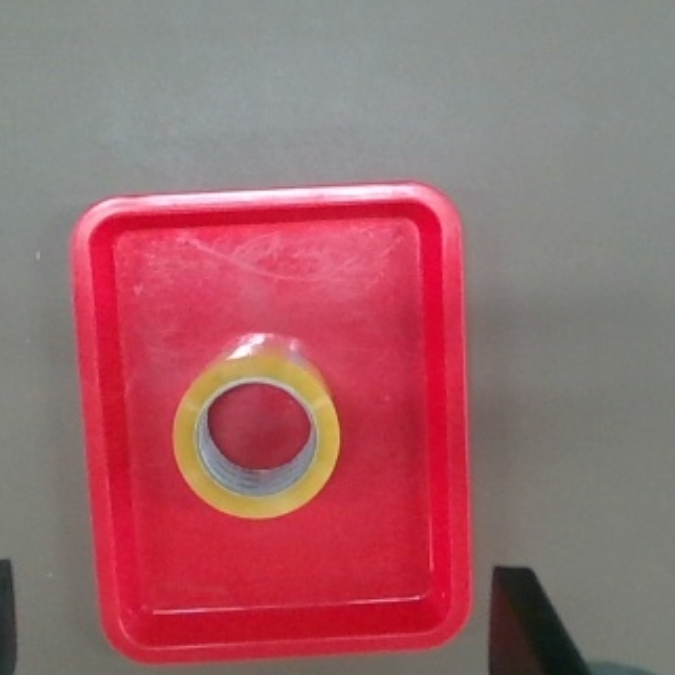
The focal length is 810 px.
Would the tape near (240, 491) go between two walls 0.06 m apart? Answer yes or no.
No

